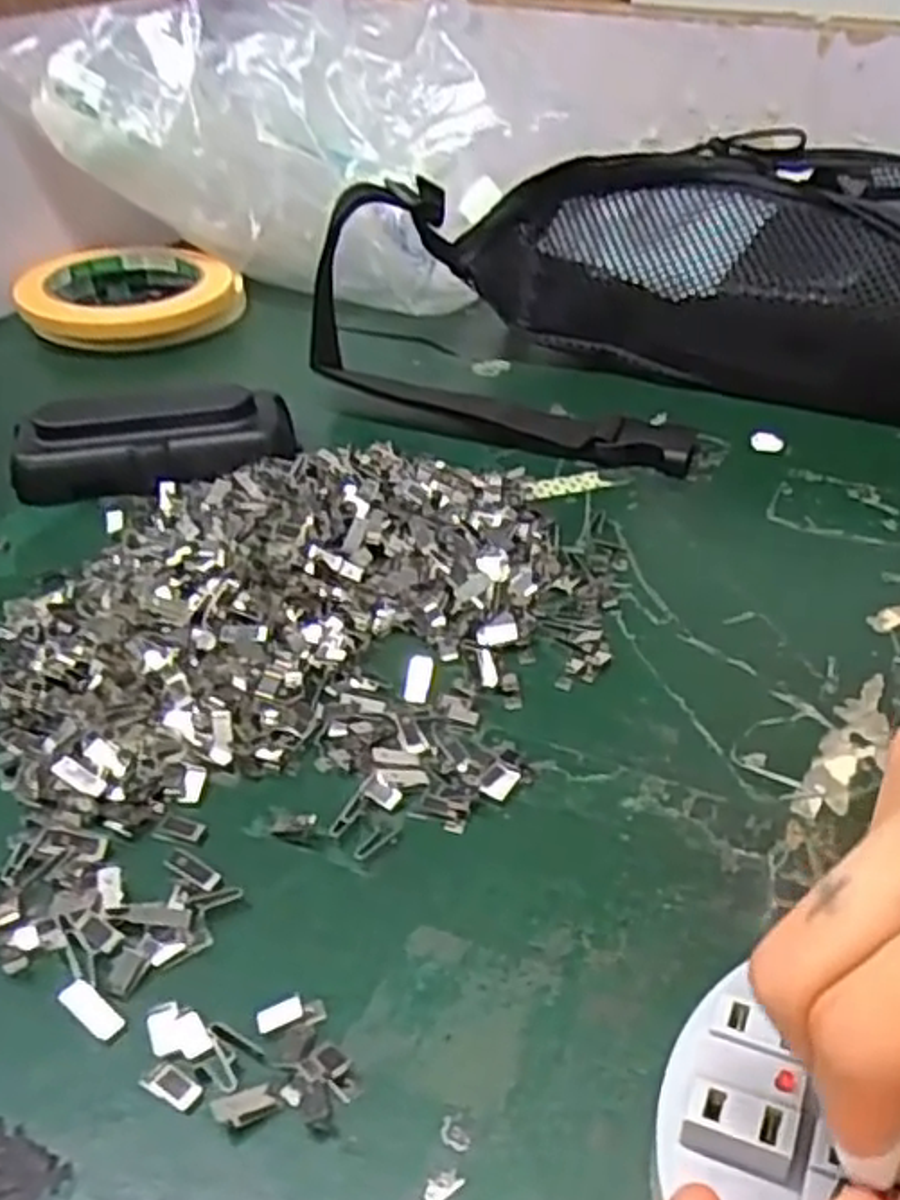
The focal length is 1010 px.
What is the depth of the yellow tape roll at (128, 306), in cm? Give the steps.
Edges: (12, 303), (246, 296)
Actual size: about 12.6 cm
Size in the image = sqrt((246 - 12)^2 + (303 - 296)^2) = 234 px
Depth = focal length * actual size / size in the image = 1010 * 12.6 / 234 = 54.4 cm
